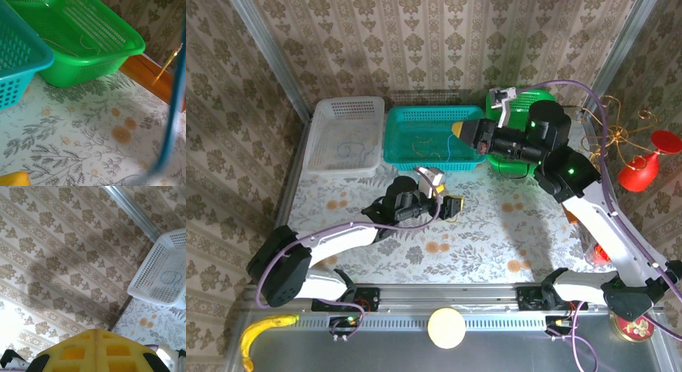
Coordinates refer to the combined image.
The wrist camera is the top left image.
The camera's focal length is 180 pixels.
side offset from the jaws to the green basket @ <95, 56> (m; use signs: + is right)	-0.021
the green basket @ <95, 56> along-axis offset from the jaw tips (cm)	24.3
